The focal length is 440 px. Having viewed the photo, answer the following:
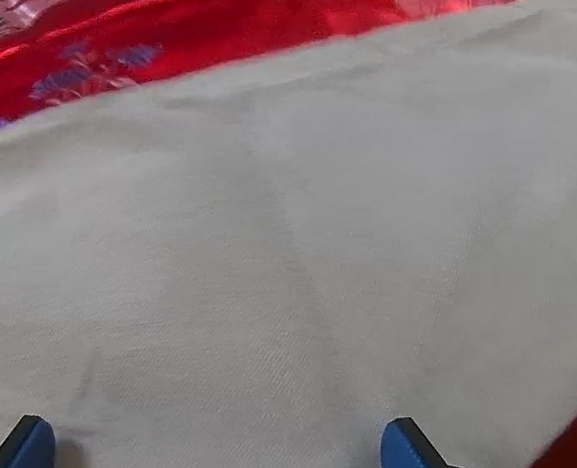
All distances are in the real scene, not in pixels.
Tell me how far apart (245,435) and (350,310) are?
4.6 centimetres

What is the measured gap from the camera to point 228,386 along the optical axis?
10.8 centimetres

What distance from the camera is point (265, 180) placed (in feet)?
0.491

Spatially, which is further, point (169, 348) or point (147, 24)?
point (147, 24)

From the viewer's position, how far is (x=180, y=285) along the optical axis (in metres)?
0.123

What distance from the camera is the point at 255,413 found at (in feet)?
0.347

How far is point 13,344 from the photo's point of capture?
110 millimetres

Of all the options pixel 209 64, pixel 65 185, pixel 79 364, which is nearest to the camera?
pixel 79 364

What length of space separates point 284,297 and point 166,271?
0.036 meters

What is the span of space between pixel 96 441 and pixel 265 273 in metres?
0.068

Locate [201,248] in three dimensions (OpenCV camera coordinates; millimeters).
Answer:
(-26, 4, 132)

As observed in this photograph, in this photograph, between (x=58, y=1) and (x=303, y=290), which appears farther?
(x=58, y=1)

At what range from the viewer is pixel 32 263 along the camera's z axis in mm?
126

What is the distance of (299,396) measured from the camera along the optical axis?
0.358ft

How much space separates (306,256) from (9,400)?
0.100 meters

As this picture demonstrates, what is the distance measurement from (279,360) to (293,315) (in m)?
0.014

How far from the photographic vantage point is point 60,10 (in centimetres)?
29.2

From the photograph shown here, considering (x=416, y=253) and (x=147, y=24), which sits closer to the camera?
(x=416, y=253)

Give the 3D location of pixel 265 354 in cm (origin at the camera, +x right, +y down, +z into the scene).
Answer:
(-0.6, 3.2, 11.4)

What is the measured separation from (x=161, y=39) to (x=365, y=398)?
0.734 feet

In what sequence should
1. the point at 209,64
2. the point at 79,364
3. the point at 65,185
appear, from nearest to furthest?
the point at 79,364 → the point at 65,185 → the point at 209,64

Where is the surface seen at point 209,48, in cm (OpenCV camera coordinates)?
(-3.9, -10.4, 22.4)

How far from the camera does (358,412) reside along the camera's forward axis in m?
0.109
